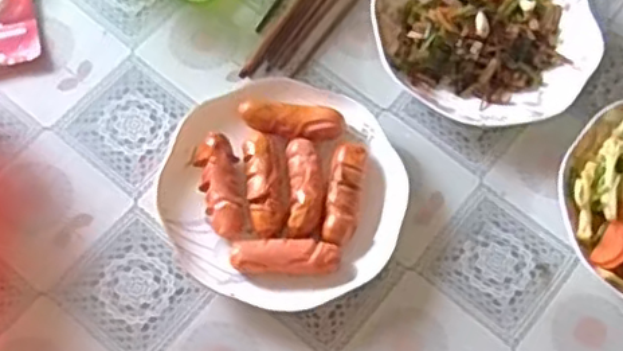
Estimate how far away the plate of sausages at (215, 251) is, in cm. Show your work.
Edge pixels: (155, 195), (409, 195)
Physical size ≈ 21.4 cm
Apparent size = 409 − 155 = 254 px
Focal length ≈ 790 px
Distance from the camera = focal length × physical size / apparent size = 790 × 21.4 / 254 = 66.6 cm
